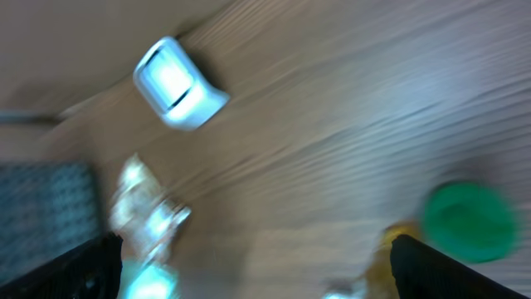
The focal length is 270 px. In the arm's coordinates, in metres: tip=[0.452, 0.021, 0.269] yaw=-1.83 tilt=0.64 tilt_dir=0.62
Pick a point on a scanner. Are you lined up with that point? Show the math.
Scanner: at (177, 83)
Going straight down, the gripper lands at: (375, 170)
Gap right in the image ≈ -0.278 m
Gap up in the image ≈ 0.122 m
Image right, in the arm's axes = (cos(yaw), sin(yaw)) = (cos(-1.83), sin(-1.83)) = (-0.256, -0.967)
Image up, in the arm's axes = (-sin(yaw), cos(yaw)) = (0.967, -0.256)
Move = gap right · image right + gap up · image up = -0.278 · (-0.256, -0.967) + 0.122 · (0.967, -0.256) = (0.189, 0.238) m
Goal = tip + move = (0.452, 0.021) + (0.189, 0.238) = (0.641, 0.259) m
Distance to move = √(0.189² + 0.238²) = 0.304 m
Lined up (within 0.02 m)? 0.304 ≥ 0.02, so no
